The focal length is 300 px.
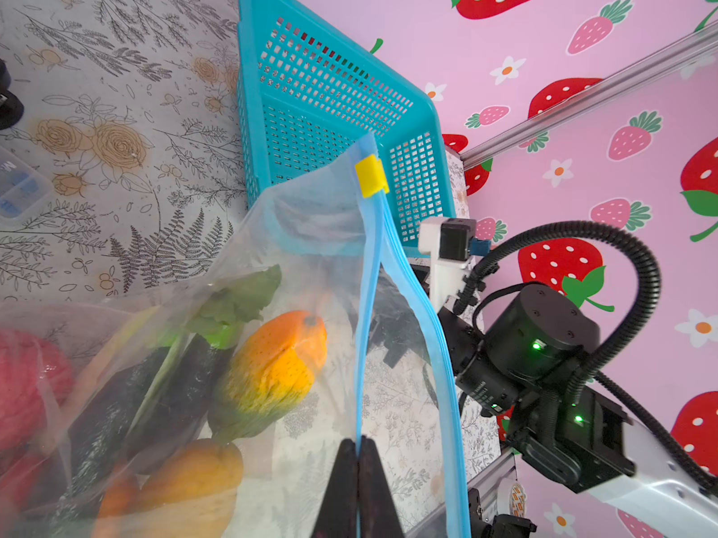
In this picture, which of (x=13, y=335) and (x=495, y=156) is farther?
(x=495, y=156)

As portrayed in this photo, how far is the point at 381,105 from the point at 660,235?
23.15 inches

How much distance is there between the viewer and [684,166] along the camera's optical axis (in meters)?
0.58

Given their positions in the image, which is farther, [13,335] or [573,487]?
[573,487]

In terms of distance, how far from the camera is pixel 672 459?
0.24 m

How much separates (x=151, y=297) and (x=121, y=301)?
0.02 metres

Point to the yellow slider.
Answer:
(371, 175)

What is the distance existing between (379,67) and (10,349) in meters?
0.47

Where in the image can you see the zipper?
(367, 298)

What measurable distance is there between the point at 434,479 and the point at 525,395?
34.1cm

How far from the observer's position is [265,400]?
0.20 m

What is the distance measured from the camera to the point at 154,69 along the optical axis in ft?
1.07

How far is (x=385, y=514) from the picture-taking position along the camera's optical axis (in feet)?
0.20

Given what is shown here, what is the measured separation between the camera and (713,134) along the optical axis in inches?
21.89

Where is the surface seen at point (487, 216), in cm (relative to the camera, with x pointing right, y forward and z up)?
(35.5, 84.1, 13.4)

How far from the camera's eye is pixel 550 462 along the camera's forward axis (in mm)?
249

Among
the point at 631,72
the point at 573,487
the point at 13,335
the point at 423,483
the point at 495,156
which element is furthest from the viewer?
the point at 495,156

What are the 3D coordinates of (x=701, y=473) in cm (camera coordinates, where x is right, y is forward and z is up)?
(27.7, 23.6, -15.4)

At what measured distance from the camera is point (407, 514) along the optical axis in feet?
1.49
